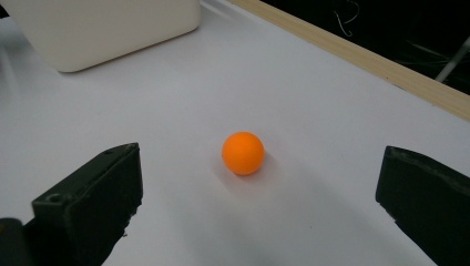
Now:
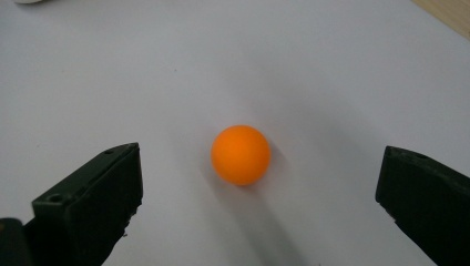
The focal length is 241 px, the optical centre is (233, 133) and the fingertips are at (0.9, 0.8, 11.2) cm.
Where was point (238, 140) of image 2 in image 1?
[240, 140]
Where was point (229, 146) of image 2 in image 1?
[233, 144]
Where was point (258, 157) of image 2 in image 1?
[255, 153]
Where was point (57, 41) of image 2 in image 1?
[92, 94]
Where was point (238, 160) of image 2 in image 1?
[239, 153]
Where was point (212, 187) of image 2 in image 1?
[220, 179]
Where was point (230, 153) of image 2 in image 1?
[233, 149]
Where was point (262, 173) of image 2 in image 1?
[259, 165]
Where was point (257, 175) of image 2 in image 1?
[255, 166]
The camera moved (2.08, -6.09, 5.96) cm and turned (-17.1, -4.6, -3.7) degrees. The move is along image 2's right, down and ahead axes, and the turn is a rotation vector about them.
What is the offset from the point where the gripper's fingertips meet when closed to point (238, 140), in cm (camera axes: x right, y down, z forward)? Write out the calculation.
Same point in image 1: (240, 140)
Lens distortion: small
With the camera's turn undone = (240, 140) rotated by (17.1, 4.6, 3.7) degrees = (262, 67)
Shift in y = 67 - 140 = -73 px
Pixels from centre = 67 - 133 = -66 px
Depth = (focal length · move down - pixels from centre · move ahead) / shift = (241 · (-6.09) - (-66) · 5.96) / (-73) = (-1467.69 - (-393.36)) / (-73) = -1074.33 / (-73) = 14.7 cm
Right of the camera = (x - centre x) · depth / focal length = (238 - 233) · 14.7 / 241 = 0.3 cm
Down from the camera = (y - centre y) · depth / focal length = (140 - 133) · 14.7 / 241 = 0.4 cm
Offset = (right, down, depth) - fingertips = (0.3, 0.4, 14.7) - (0.9, 0.8, 11.2) = (-0.6, -0.4, 3.5) cm
Is that point where the fingertips would close? no
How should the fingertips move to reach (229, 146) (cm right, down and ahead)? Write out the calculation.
Same point in image 1: (233, 144)
Lens distortion: small
With the camera's turn undone = (233, 144) rotated by (17.1, 4.6, 3.7) degrees = (254, 71)
Shift in y = 71 - 146 = -75 px
Pixels from centre = 71 - 133 = -62 px
Depth = (focal length · move down - pixels from centre · move ahead) / shift = (241 · (-6.09) - (-62) · 5.96) / (-75) = (-1467.69 - (-369.52)) / (-75) = -1098.17 / (-75) = 14.6 cm
Right of the camera = (x - centre x) · depth / focal length = (229 - 233) · 14.6 / 241 = -0.2 cm
Down from the camera = (y - centre y) · depth / focal length = (146 - 133) · 14.6 / 241 = 0.8 cm
Offset = (right, down, depth) - fingertips = (-0.2, 0.8, 14.6) - (0.9, 0.8, 11.2) = (-1.1, 0.0, 3.4) cm
Is that point where the fingertips would close? no
